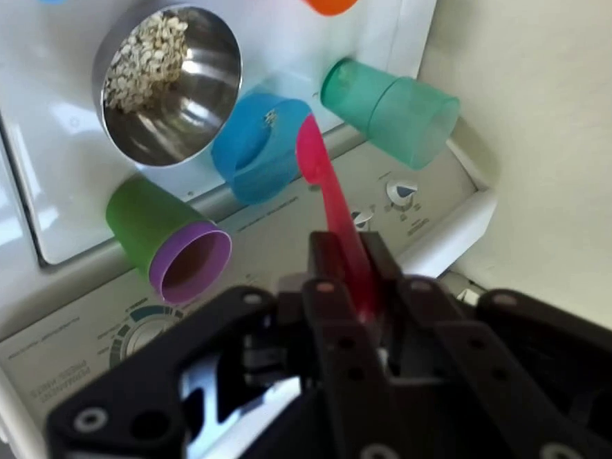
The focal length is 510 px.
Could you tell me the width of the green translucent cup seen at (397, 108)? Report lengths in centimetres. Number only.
7.6

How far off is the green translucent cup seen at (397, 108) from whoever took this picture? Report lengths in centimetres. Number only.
53.5

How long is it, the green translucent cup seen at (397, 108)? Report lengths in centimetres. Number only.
15.2

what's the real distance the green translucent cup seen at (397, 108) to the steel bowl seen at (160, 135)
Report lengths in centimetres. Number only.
26.3

